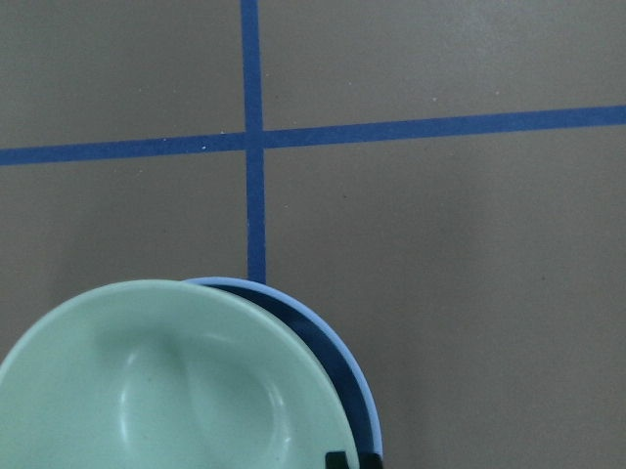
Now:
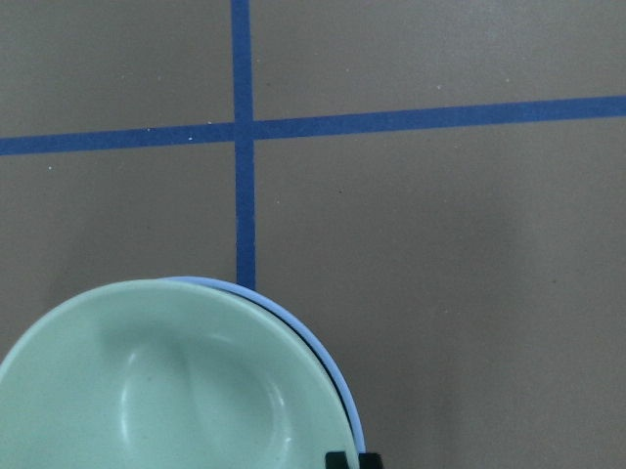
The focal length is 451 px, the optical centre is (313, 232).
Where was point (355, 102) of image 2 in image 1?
[357, 113]
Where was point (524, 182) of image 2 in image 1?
[514, 186]
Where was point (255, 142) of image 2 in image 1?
[265, 150]
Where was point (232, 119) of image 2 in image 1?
[243, 129]
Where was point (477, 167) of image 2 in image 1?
[471, 173]
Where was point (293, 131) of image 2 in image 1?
[300, 140]
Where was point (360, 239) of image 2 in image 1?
[363, 240]
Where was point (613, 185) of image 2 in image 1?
[595, 188]
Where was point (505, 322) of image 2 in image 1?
[497, 316]
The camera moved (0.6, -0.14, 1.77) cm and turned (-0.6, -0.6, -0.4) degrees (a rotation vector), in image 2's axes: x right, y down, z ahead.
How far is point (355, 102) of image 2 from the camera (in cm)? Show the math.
In image 1: (357, 113)
Lens distortion: small
Corrected for the turn = (357, 113) rotated by (0.6, 0.6, 0.4) degrees = (363, 108)
Disparity in x = 363 - 355 = 8 px, too small to triangulate
Estimated depth ~ 22.9 cm
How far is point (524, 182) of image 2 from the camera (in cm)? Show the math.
In image 1: (514, 186)
Lens distortion: small
Corrected for the turn = (514, 186) rotated by (0.6, 0.6, 0.4) degrees = (520, 182)
Disparity in x = 520 - 524 = -4 px, too small to triangulate
Estimated depth ~ 21.6 cm
